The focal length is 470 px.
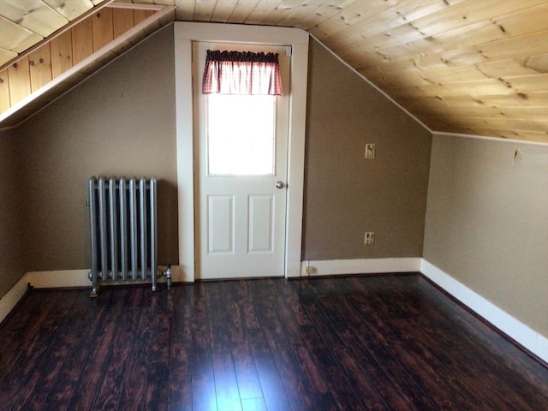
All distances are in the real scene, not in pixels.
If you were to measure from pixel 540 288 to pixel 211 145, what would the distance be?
2.52 m

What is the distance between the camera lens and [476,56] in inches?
92.5

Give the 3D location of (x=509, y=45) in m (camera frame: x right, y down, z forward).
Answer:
(1.03, -0.70, 2.08)

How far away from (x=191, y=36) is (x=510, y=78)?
2.28 metres

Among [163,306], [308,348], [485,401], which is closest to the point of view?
[485,401]

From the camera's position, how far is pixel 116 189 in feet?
11.8

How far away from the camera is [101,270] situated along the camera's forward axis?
3.71 meters

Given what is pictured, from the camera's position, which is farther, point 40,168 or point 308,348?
point 40,168

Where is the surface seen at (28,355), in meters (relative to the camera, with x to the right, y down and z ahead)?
(-1.43, 0.88, 2.77)

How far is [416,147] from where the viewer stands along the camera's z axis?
163 inches

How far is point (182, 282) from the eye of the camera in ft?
13.0

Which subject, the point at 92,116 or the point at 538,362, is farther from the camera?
the point at 92,116

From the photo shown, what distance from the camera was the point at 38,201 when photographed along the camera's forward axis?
3639mm

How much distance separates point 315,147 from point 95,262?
1978 mm

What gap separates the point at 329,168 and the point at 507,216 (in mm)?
1430

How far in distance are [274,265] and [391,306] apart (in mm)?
1058

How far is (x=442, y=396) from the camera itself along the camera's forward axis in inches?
97.7

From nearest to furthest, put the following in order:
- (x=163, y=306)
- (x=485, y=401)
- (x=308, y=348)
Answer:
1. (x=485, y=401)
2. (x=308, y=348)
3. (x=163, y=306)

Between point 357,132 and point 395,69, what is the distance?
0.82 metres

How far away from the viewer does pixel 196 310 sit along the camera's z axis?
11.4 ft

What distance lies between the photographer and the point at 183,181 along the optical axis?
12.4ft

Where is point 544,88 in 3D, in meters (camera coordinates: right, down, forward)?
(1.27, -0.55, 2.23)
